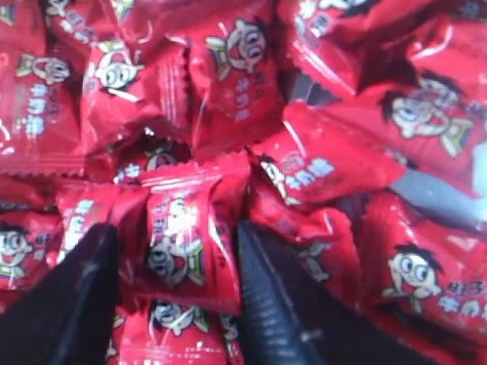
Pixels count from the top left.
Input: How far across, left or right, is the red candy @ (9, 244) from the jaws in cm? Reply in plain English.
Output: It's 4.7 cm to the left.
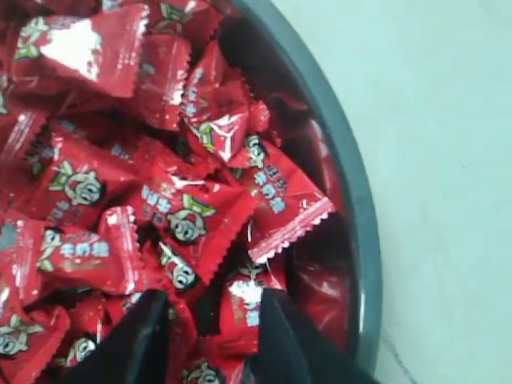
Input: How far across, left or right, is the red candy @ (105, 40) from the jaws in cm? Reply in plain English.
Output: It's 3.0 cm to the left.
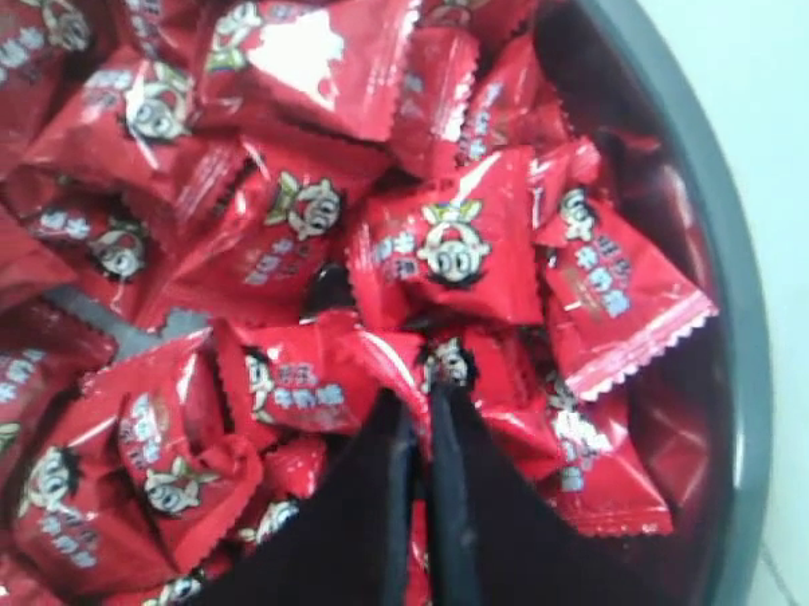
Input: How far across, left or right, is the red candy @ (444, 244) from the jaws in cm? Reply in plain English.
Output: It's 0.4 cm to the right.
